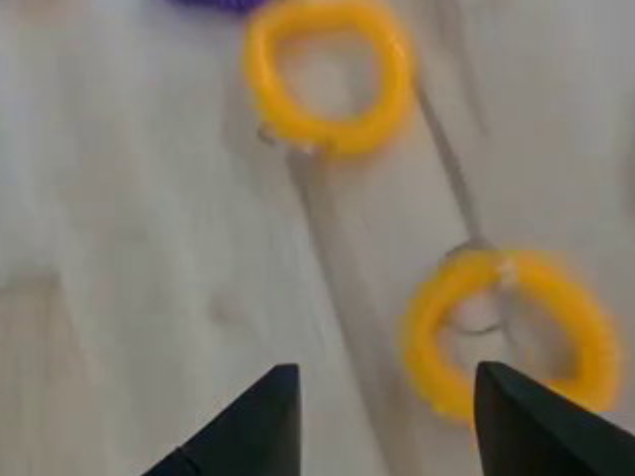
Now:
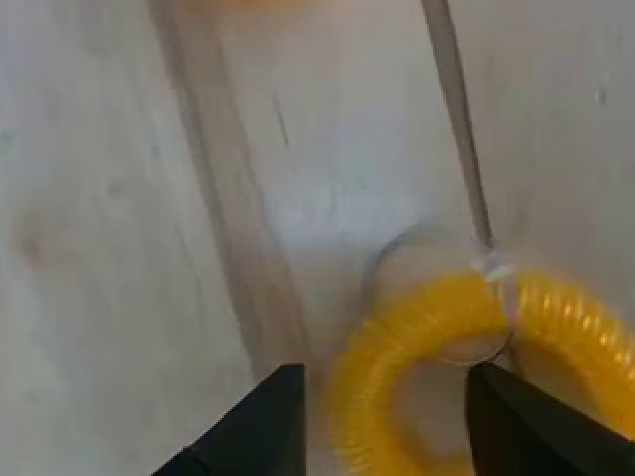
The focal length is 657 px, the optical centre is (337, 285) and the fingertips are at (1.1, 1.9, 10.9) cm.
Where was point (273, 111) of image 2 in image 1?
[361, 219]
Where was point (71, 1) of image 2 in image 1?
[248, 174]
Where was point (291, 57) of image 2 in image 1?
[369, 191]
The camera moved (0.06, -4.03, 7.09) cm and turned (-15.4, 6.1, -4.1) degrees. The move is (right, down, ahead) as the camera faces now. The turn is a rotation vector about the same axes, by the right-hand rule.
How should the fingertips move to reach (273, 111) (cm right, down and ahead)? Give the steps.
Same point in image 1: (361, 219)
Lens distortion: small
Corrected for the turn = (361, 219) rotated by (15.4, -6.1, 4.1) degrees = (301, 30)
Shift in y = 30 - 111 = -81 px
Pixels from centre = 30 - 285 = -255 px
Depth = (focal length × move down - pixels from centre × move ahead) / shift = (657 × (-4.03) - (-255) × 7.09) / (-81) = (-2647.71 - (-1807.95)) / (-81) = -839.76 / (-81) = 10.4 cm
Right of the camera = (x - centre x) × depth / focal length = (273 - 337) × 10.4 / 657 = -1.0 cm
Down from the camera = (y - centre y) × depth / focal length = (111 - 285) × 10.4 / 657 = -2.8 cm
Offset = (right, down, depth) - fingertips = (-1.0, -2.8, 10.4) - (1.1, 1.9, 10.9) = (-2.1, -4.7, -0.5) cm
Between the fingers? no
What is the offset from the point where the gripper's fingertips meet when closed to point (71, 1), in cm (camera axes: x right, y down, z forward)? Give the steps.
Same point in image 1: (248, 174)
Lens distortion: small
Corrected for the turn = (248, 174) rotated by (15.4, -6.1, 4.1) degrees = (180, -36)
Shift in x = 180 - 71 = 109 px
Pixels from centre = 180 - 337 = -157 px
Depth = (focal length × move right - pixels from centre × move ahead) / shift = (657 × 0.06 - (-157) × 7.09) / 109 = (39.42 - (-1113.13)) / 109 = 1152.55 / 109 = 10.6 cm
Right of the camera = (x - centre x) × depth / focal length = (71 - 337) × 10.6 / 657 = -4.3 cm
Down from the camera = (y - centre y) × depth / focal length = (1 - 285) × 10.6 / 657 = -4.6 cm
Offset = (right, down, depth) - fingertips = (-4.3, -4.6, 10.6) - (1.1, 1.9, 10.9) = (-5.4, -6.5, -0.3) cm
Between the fingers? no
